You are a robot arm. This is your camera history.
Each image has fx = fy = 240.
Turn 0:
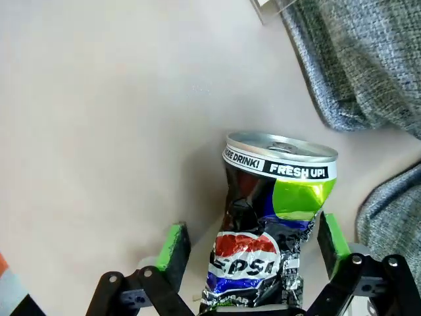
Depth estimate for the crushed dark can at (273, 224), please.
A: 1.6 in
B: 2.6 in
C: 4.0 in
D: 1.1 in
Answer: C
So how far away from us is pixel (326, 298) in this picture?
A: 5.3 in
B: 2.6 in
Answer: B
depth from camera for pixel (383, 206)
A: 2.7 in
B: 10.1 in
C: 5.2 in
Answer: C
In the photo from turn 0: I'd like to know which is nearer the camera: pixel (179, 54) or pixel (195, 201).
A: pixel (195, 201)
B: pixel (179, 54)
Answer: B
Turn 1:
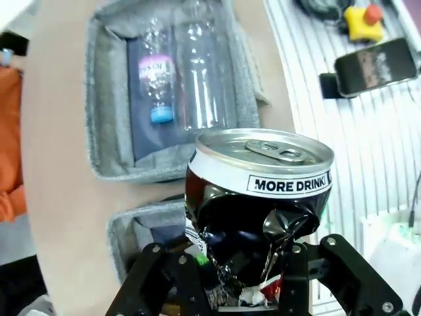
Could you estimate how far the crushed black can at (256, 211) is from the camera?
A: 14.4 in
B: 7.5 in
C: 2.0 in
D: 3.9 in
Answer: D
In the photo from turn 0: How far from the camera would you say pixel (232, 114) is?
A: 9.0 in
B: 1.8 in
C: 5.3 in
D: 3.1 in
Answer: C
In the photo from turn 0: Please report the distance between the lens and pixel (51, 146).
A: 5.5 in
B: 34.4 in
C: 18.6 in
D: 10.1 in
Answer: A
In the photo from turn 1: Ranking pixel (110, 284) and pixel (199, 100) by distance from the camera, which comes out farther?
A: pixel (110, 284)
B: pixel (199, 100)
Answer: A
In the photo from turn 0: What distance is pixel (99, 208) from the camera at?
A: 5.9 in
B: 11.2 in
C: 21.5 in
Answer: A
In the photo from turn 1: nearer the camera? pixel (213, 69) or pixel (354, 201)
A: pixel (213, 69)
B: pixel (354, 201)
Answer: A
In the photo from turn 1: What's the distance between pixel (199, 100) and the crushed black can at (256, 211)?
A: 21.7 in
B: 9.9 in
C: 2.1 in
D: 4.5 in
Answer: B
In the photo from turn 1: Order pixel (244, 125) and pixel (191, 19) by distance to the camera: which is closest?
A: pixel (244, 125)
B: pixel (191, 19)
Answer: A
